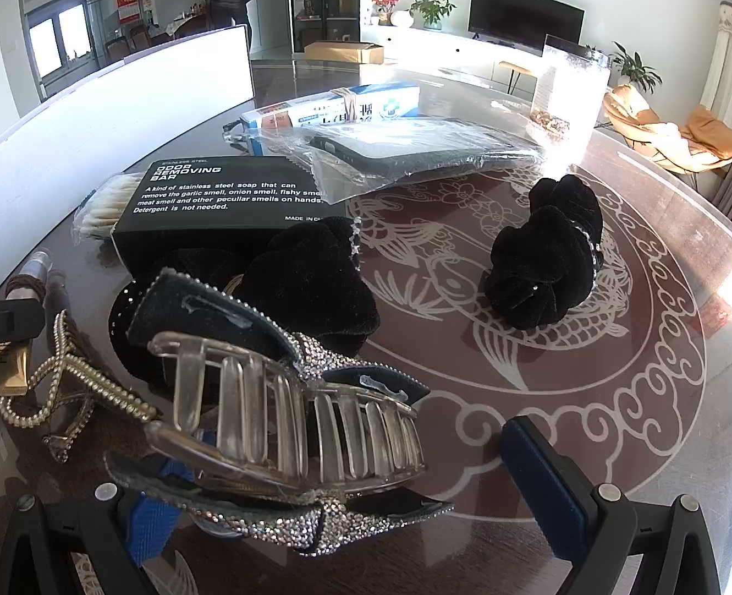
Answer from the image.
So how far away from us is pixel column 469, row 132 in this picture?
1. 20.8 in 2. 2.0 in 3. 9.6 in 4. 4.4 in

3

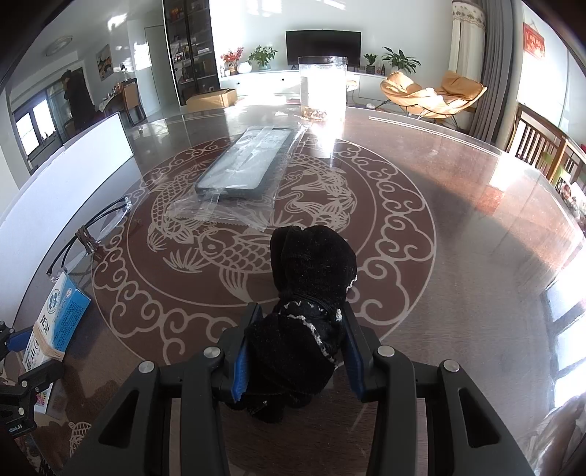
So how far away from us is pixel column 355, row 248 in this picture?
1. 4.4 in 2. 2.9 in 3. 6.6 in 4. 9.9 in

3

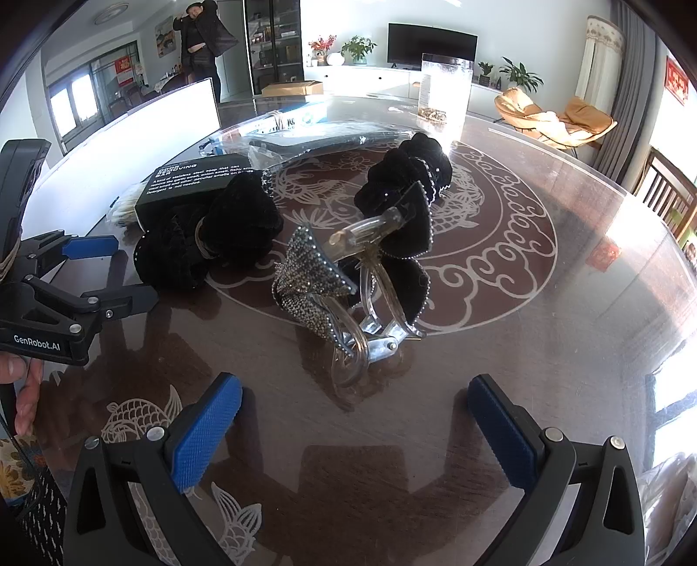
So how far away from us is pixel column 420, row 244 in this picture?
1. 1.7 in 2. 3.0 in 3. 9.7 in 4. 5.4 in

2

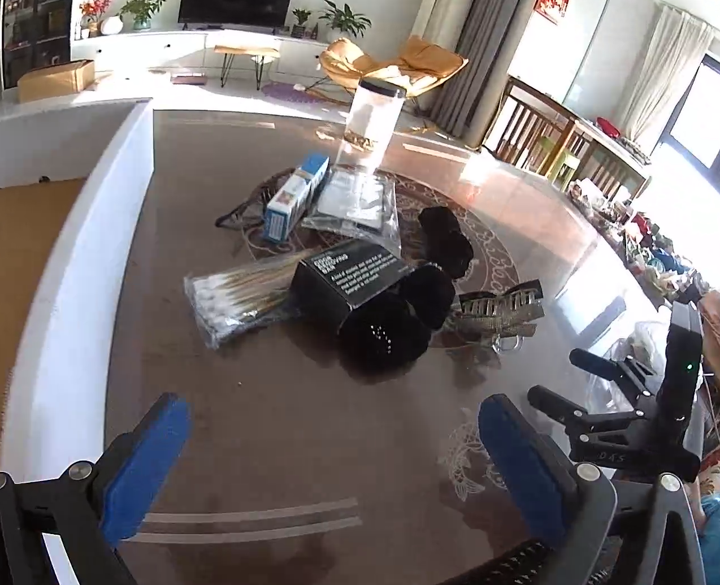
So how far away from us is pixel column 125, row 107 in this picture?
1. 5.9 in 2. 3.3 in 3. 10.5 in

3

